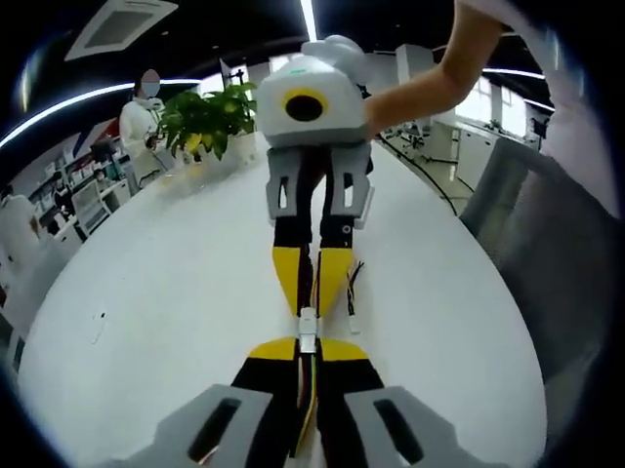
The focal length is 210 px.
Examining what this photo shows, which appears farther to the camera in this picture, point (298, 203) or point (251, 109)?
point (251, 109)

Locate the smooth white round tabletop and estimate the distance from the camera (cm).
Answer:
[177,293], 22.6 cm

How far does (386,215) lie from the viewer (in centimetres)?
31.1

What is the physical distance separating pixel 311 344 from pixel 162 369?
17.2 cm

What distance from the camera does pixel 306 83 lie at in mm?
96

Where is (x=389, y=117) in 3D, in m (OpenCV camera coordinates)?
(0.096, -0.151, 0.205)

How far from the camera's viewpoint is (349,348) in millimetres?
94

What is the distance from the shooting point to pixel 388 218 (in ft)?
0.995

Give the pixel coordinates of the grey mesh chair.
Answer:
(547, 263)

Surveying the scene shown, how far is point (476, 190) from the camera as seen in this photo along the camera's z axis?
25.4 centimetres

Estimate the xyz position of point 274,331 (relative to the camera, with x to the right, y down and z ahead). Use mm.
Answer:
(-34, 85, 180)

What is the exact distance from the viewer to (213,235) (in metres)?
0.326

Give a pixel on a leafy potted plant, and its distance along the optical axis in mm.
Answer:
[205,117], 462 mm

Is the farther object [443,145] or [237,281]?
[443,145]

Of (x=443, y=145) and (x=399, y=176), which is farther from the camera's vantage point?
(x=443, y=145)

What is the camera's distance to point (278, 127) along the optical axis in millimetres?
127

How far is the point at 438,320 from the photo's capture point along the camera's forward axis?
0.161 metres

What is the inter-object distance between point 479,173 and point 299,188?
106.80 inches

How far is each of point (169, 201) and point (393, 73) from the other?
17.255ft

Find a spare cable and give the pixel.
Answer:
[352,296]

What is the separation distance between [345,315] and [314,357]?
85 millimetres
